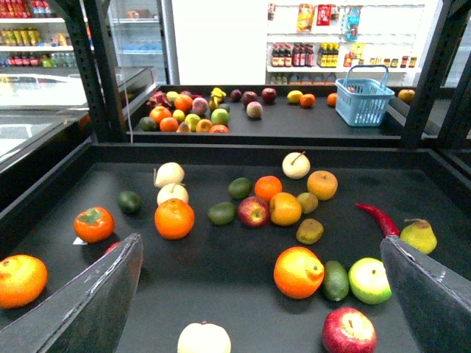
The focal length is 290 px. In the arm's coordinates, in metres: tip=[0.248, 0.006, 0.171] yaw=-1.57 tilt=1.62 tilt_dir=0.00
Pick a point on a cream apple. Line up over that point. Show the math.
Cream apple: at (204, 340)
Spot straight below the gripper: below the picture
Offset right in the picture ~ -0.067 m
Offset up in the picture ~ 0.204 m
Picture right, in the arm's axes = (cos(yaw), sin(yaw)) = (cos(-1.57), sin(-1.57)) = (0.001, -1.000)
Picture up, in the arm's axes = (-sin(yaw), cos(yaw)) = (1.000, 0.001)
Move = offset right * picture right + offset up * picture up = -0.067 * (0.001, -1.000) + 0.204 * (1.000, 0.001) = (0.204, 0.067) m
Target = tip + move = (0.248, 0.006) + (0.204, 0.067) = (0.452, 0.073) m
Distance to move = sqrt(0.204**2 + 0.067**2) = 0.215 m
Lined up before the move (within 0.02 m)? 0.215 >= 0.02, so no
